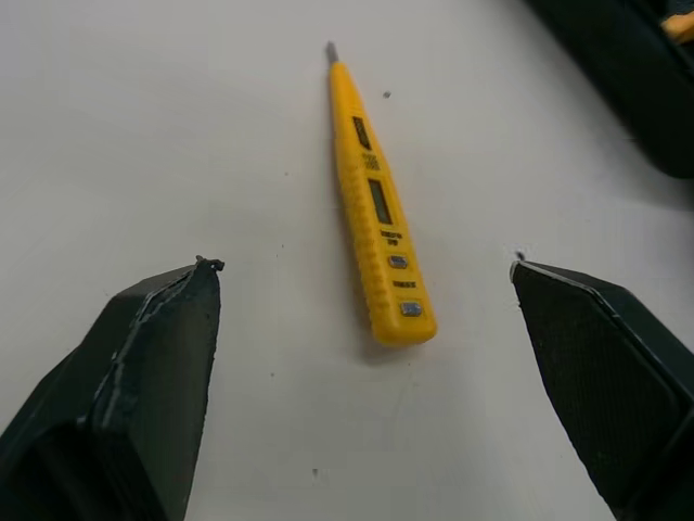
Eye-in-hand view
At what distance from the camera does the tester pen at (377, 206) appear?
(a) 42 millimeters (b) 139 millimeters (c) 254 millimeters (d) 76 millimeters
-> b
I need to know: is point (423, 422) nearer the camera than point (607, 67) is?
(a) Yes (b) No
-> a
Tell me the distance between the camera and point (420, 483).
(a) 113 millimeters (b) 58 millimeters (c) 223 millimeters (d) 29 millimeters
-> a
The tester pen at (377, 206) to point (336, 304), how far?
(a) 57 millimeters (b) 34 millimeters
-> b
More than 200 millimeters between the camera and point (381, 276)?
(a) Yes (b) No
-> b
When you look at this photo, can you tell me which of the two, point (336, 304) or point (558, 369), is positioned farther away from the camera that took it?
(a) point (336, 304) (b) point (558, 369)
-> a
distance camera point (653, 52)
(a) 104 millimeters (b) 170 millimeters (c) 63 millimeters
-> b
What is the Euclidean distance between point (653, 52) and point (423, 422)?
(a) 172 millimeters (b) 93 millimeters
-> a
